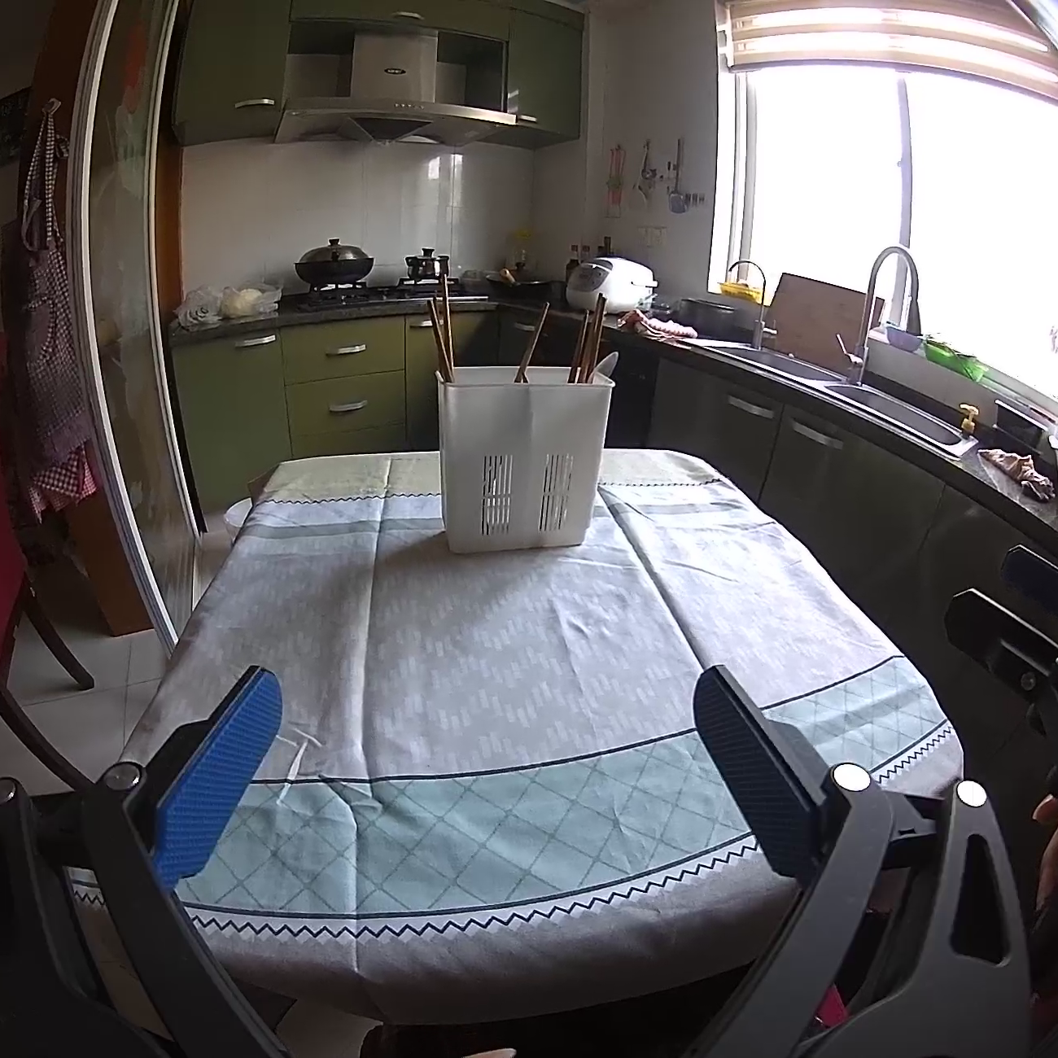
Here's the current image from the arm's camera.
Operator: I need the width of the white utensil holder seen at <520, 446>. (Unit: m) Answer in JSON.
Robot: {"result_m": 0.138}
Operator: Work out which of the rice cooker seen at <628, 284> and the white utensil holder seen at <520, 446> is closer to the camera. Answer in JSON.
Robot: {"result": "white utensil holder"}
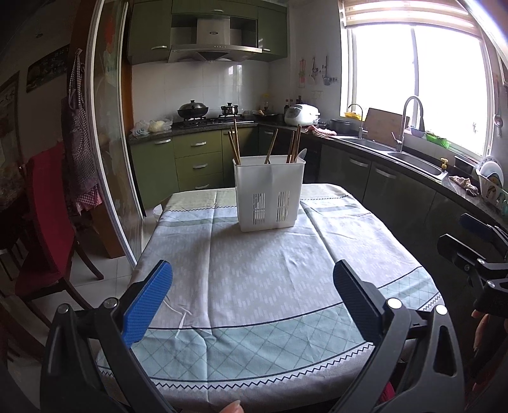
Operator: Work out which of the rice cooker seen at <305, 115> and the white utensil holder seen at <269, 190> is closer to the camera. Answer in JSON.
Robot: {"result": "white utensil holder"}
